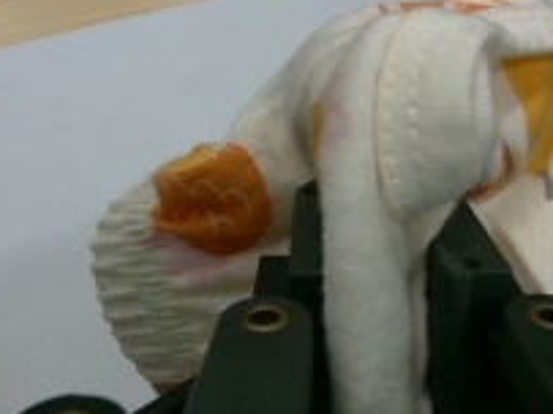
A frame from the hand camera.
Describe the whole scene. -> A black gripper is close to a piece of white cloth printed with orange, yellow and pink patches. The cloth is bunched and folded, with a line of stitching and a ribbed edge. Behind it is a plain, pale surface with a strip of tan at the top left.
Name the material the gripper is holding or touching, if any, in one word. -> Fabric
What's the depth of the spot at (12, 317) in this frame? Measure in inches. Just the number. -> 10.3
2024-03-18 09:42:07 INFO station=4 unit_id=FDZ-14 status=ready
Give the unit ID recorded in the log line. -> FDZ-14
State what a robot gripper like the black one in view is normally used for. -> Grasping and holding objects
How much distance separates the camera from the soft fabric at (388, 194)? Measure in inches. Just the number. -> 3.3
